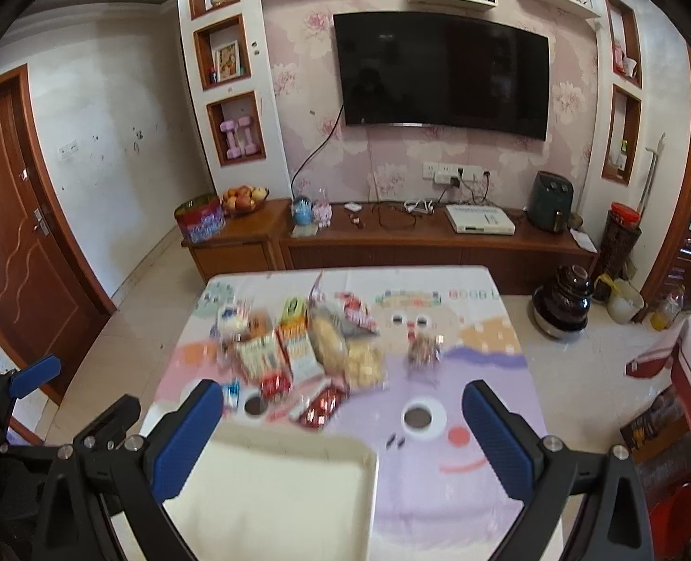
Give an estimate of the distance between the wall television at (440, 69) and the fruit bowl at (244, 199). 117.0 centimeters
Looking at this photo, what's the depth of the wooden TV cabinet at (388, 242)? 131.2 centimeters
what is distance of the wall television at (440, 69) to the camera 104.4 centimeters
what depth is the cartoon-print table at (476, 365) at 41.8 centimeters
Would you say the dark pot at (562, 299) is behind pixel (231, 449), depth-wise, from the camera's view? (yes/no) yes
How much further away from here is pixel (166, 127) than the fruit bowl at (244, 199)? 76.2 centimeters
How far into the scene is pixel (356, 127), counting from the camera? 135.0 centimeters
